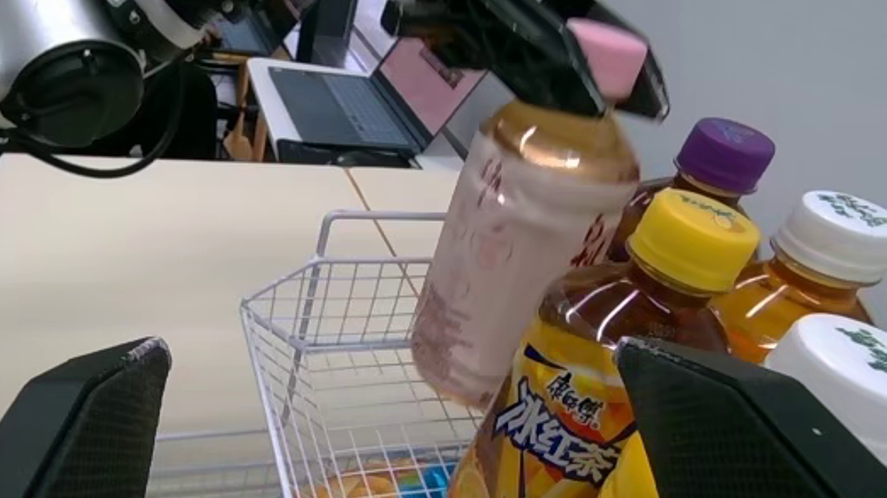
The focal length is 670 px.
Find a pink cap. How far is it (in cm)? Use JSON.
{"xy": [617, 55], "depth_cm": 21.4}
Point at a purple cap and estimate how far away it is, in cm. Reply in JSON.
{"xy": [726, 153], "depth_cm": 23.7}
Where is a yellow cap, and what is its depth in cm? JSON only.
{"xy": [692, 238], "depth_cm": 17.6}
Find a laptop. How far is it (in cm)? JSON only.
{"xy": [389, 111], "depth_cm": 126.5}
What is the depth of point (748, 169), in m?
0.24
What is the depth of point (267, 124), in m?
1.16
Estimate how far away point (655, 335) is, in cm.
18.8
